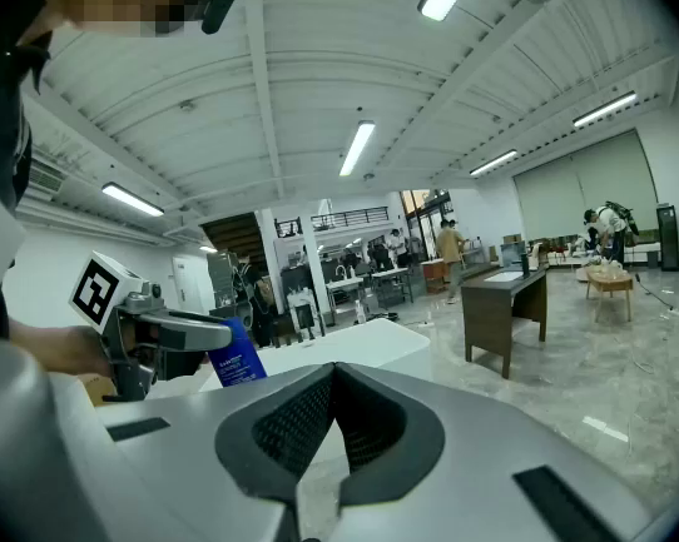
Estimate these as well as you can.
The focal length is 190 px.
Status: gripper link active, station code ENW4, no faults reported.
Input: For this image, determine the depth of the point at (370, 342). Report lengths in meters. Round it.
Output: Its depth is about 1.3m.
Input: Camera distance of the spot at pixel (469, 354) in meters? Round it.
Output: Roughly 1.5m from the viewpoint.
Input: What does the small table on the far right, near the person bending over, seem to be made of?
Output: Wood, by the look of it
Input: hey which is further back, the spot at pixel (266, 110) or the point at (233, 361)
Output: It would be the spot at pixel (266, 110).
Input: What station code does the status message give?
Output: The station code is ENW4.
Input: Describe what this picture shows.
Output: A gripper's jaws are in the foreground of a large white workshop-like room, with another gripper holding a blue item on the left and several people and tables in the background.
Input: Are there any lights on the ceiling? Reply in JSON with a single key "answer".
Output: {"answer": "yes"}
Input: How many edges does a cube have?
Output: Twelve edges
